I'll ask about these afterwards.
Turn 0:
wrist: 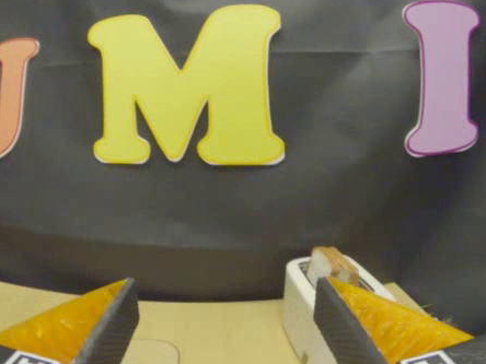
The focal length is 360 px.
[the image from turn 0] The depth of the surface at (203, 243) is 25.6 in.
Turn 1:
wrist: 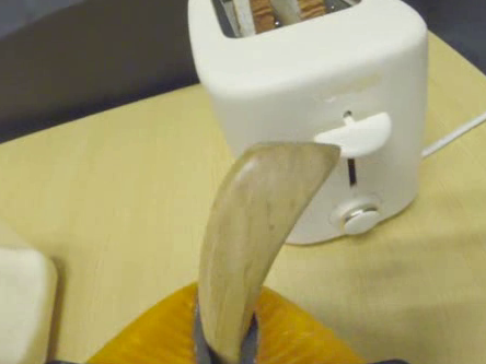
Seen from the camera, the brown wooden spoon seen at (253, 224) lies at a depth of 3.6 in.
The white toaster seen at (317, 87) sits 6.0 in from the camera.
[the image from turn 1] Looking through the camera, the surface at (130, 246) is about 11.7 in away.
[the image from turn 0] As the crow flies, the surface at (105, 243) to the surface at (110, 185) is 5.5 in.
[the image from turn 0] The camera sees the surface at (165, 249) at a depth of 26.0 in.
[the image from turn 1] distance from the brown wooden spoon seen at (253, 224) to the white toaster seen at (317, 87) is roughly 3.5 in
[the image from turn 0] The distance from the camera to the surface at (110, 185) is 25.2 in.
